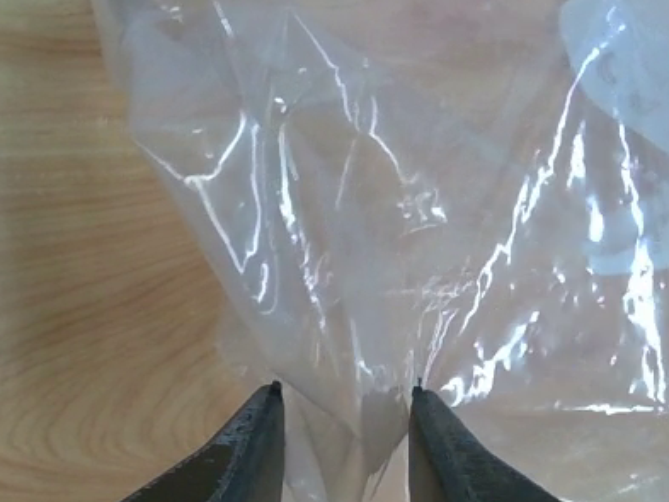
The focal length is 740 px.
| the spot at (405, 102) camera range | 7.9 inches |
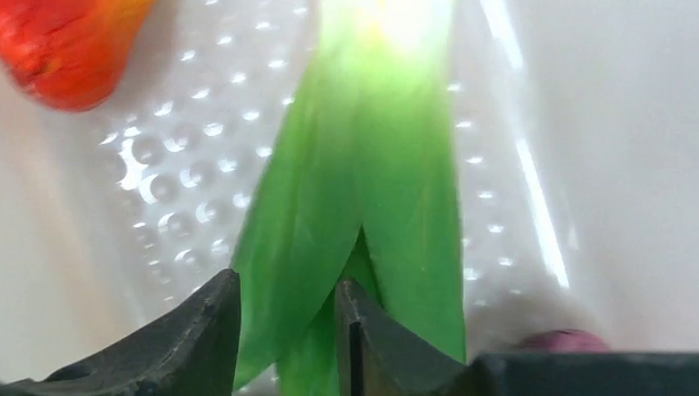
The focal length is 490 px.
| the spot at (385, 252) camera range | 6.9 inches |
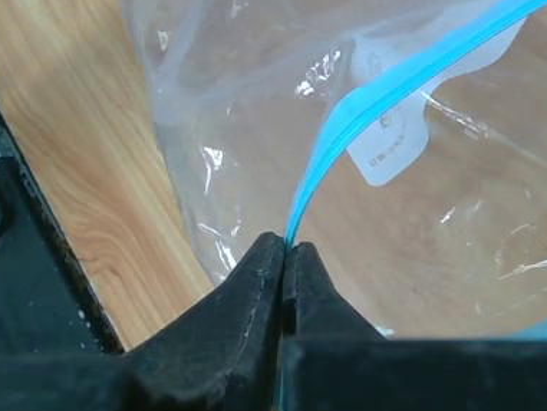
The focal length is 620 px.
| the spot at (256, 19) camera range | 13.9 inches |
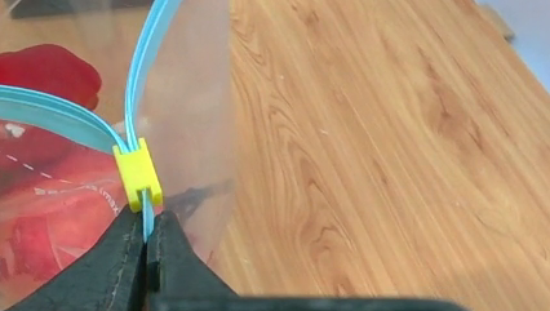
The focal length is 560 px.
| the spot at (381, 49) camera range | 23.0 inches |
